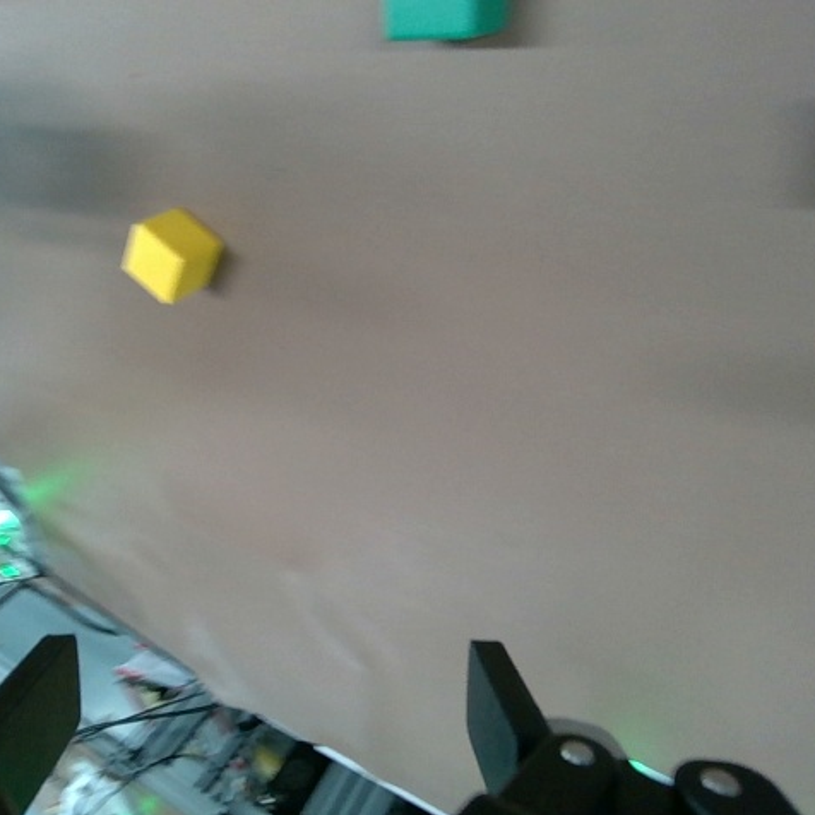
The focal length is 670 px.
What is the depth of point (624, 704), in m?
0.56
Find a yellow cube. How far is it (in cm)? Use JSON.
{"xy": [173, 252], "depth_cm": 50.5}
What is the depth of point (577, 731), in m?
0.60
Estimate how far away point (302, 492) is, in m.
0.64
